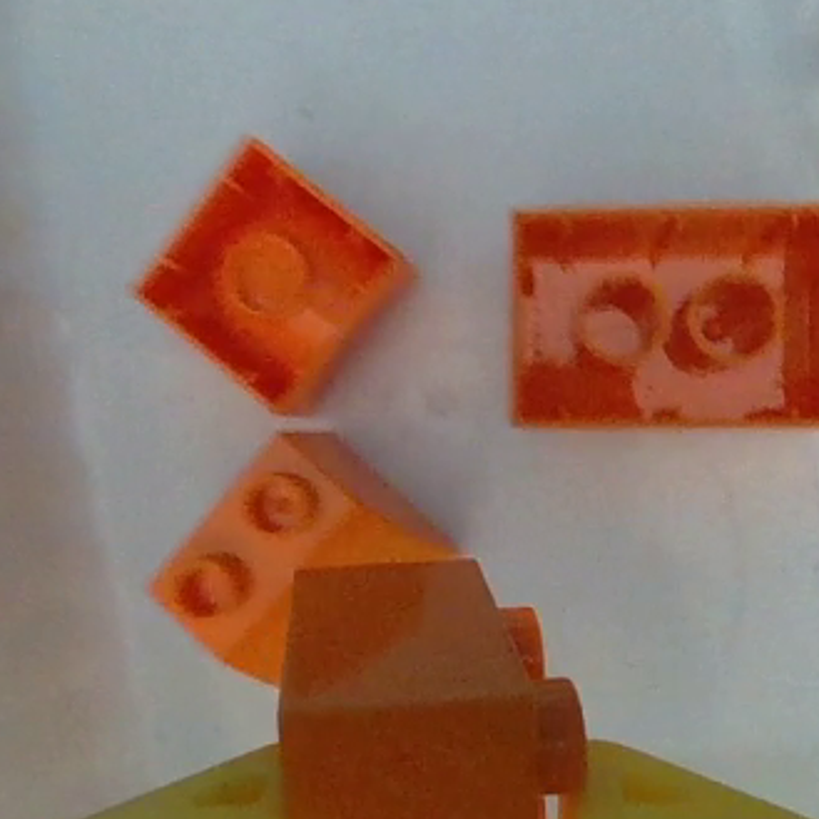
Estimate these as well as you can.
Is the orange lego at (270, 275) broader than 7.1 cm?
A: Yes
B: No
B

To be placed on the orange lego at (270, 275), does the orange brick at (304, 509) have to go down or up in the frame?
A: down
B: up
B

